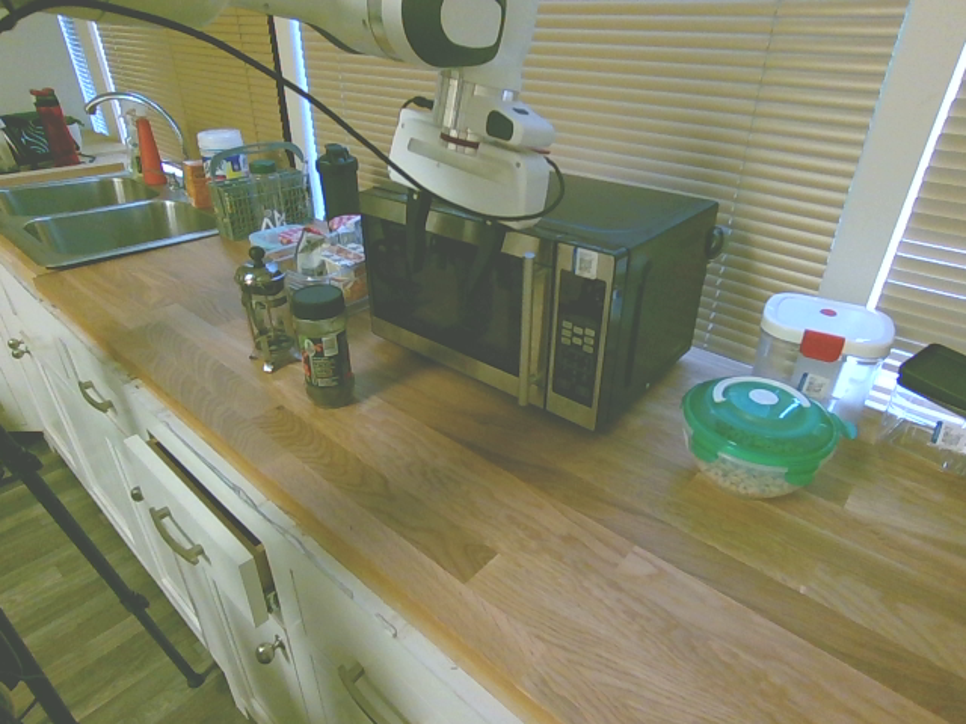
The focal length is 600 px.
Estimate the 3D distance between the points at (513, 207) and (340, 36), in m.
0.22
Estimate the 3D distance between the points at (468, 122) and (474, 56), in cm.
6.7
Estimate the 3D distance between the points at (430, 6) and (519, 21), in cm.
11.1
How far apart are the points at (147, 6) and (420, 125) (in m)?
0.32
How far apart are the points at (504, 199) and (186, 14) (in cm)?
31.0
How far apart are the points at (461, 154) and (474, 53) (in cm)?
11.8
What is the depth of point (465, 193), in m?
0.63
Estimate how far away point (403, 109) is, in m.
0.67
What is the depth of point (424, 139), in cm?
65.0
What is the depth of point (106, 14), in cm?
35.6
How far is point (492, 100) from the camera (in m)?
0.57
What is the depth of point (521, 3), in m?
0.54
